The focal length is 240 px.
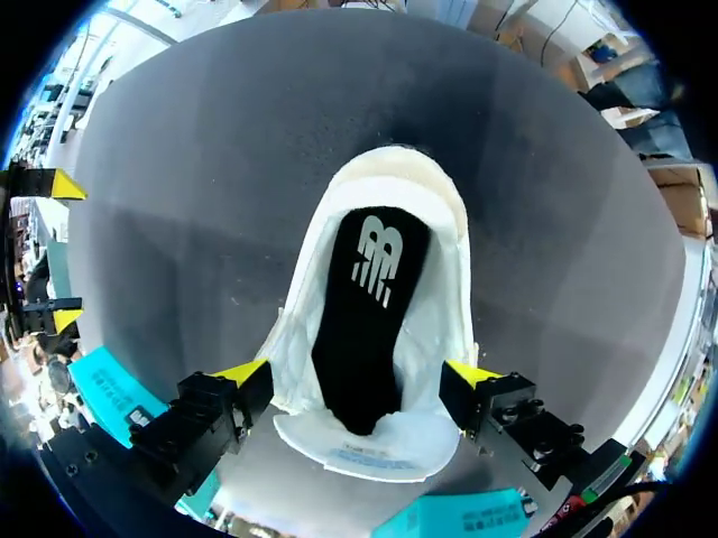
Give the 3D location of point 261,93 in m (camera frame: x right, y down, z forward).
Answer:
(-0.096, -0.181, 0.172)

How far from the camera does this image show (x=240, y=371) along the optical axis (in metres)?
0.086

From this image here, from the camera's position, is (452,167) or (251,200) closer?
(452,167)

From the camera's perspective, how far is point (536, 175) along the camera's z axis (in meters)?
0.162

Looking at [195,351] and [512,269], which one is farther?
[195,351]

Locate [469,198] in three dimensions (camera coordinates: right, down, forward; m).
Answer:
(0.094, -0.063, 0.176)

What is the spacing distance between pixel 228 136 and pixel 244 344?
8.70 inches

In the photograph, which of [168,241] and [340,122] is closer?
[340,122]

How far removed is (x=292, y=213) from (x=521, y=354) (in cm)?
26.9

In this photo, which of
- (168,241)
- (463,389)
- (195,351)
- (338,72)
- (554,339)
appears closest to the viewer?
(463,389)

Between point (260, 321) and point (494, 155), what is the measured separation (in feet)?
0.886

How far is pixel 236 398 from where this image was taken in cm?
7.0

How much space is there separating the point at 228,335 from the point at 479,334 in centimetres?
26.1

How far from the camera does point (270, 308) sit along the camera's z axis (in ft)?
0.708

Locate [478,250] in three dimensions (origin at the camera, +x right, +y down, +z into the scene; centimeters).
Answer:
(10.4, -2.0, 18.4)

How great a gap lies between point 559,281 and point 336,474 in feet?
1.289

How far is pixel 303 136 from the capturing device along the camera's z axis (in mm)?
180

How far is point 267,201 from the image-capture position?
0.640 feet

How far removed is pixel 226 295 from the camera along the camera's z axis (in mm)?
219

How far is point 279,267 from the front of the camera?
206 millimetres

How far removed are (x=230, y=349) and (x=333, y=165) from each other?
221mm

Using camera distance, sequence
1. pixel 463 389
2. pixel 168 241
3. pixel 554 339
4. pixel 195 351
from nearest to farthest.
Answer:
1. pixel 463 389
2. pixel 554 339
3. pixel 168 241
4. pixel 195 351

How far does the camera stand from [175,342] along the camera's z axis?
0.246 metres
